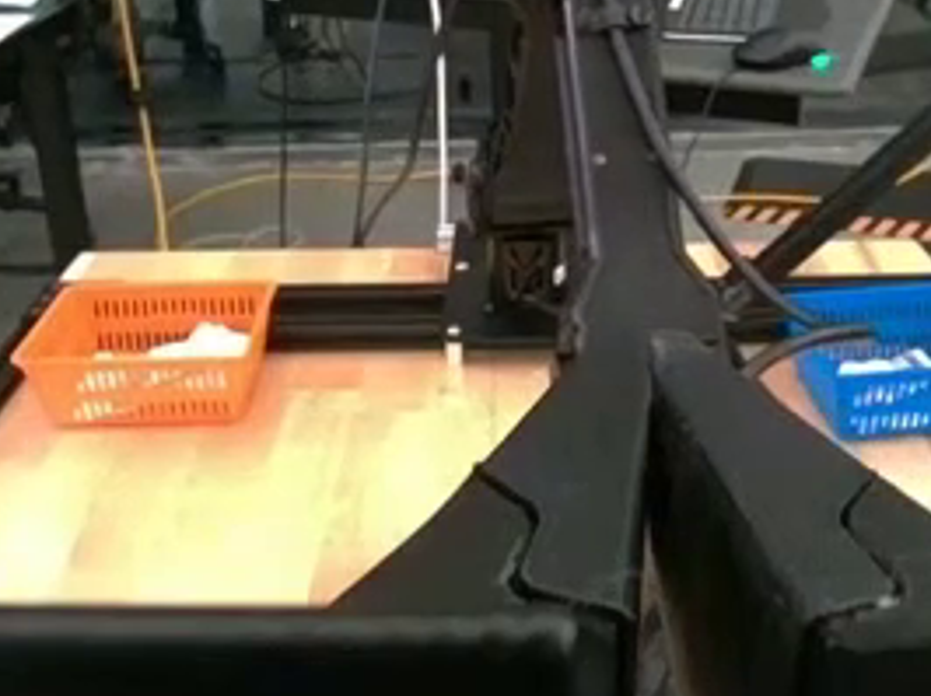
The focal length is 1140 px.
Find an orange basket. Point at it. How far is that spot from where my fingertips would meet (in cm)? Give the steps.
Where the fingertips would meet: at (646, 384), depth ≈ 11.0 cm
Orange basket: at (99, 382), depth ≈ 74.6 cm
Forward = object depth − fingertip depth = 74.6 − 11.0 = 63.6 cm
Right of the fingertips ≈ -30.2 cm
Down from the fingertips ≈ 11.1 cm
Total distance = √(forward² + right² + down²) = √(63.6² + (-30.2)² + 11.1²) = 71.3 cm
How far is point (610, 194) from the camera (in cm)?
48.2
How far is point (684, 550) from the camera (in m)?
0.09
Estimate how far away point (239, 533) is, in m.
0.65
